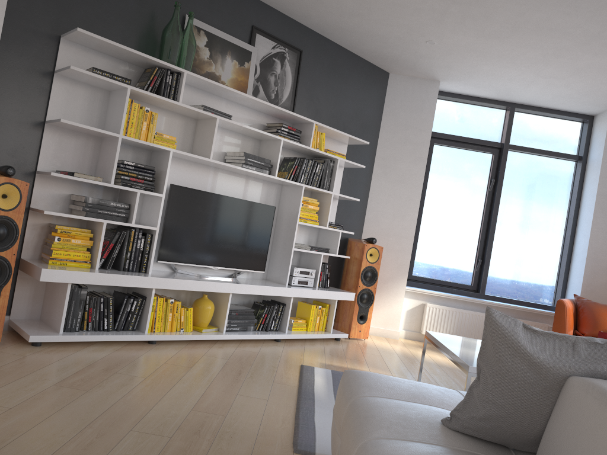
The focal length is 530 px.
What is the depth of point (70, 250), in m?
3.647
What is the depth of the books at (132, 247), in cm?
393.0
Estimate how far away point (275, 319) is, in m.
4.783
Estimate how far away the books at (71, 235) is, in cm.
365.8
